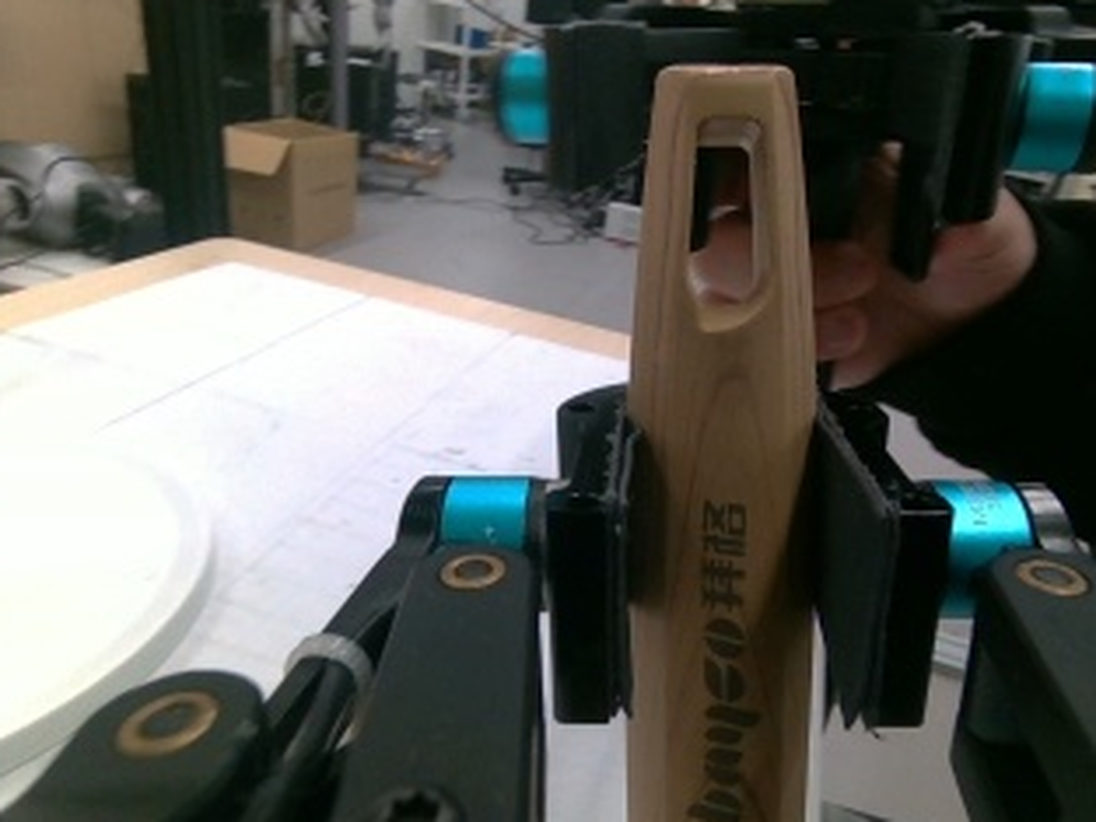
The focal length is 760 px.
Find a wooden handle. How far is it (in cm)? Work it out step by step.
Location: (719, 355)
Edge pixels: (646, 451), (807, 451)
Apparent size = 807 − 646 = 161 px
True size ≈ 1.7 cm
Depth = focal length × true size ÷ apparent size = 760 × 1.7 ÷ 161 = 8.0 cm
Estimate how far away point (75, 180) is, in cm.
203.6
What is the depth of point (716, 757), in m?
0.078
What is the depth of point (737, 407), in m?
0.079
